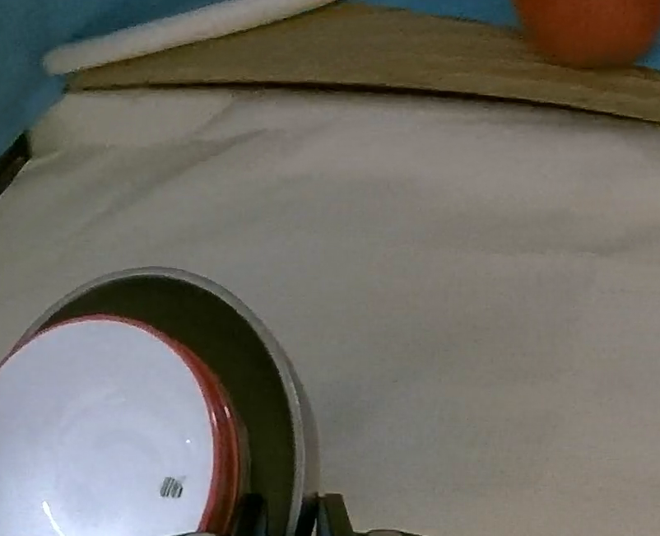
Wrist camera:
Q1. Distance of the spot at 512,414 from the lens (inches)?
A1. ~9.0 in

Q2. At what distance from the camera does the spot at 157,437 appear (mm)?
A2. ~128 mm

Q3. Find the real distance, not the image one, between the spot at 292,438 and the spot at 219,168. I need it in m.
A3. ~0.255 m

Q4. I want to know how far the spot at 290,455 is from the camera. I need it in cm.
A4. ~13.0 cm

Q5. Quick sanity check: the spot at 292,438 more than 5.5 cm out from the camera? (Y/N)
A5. Y

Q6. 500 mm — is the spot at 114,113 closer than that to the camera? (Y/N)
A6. Y

